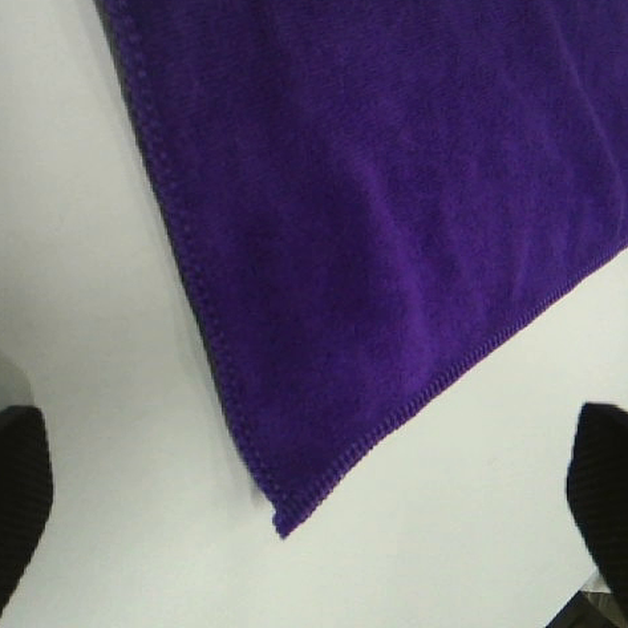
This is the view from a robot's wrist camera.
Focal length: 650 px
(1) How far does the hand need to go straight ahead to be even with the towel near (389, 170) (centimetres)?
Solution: 7.2
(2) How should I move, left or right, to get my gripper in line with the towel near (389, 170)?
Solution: right
